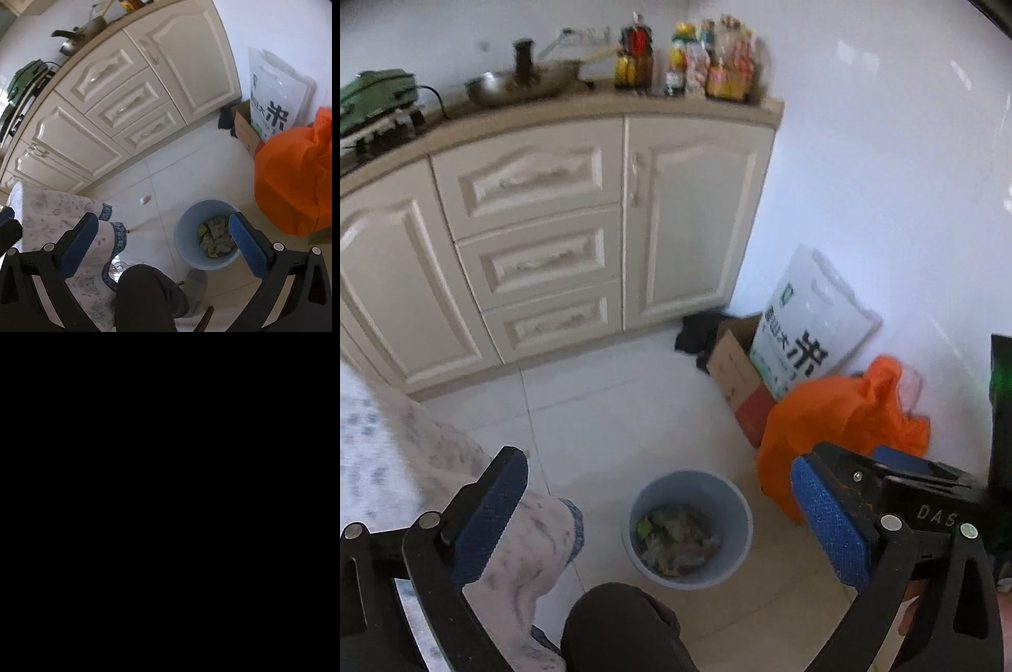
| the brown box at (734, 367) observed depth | 0.952 m |
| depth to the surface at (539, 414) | 0.916 m |
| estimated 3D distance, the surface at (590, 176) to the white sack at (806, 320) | 0.592 m |
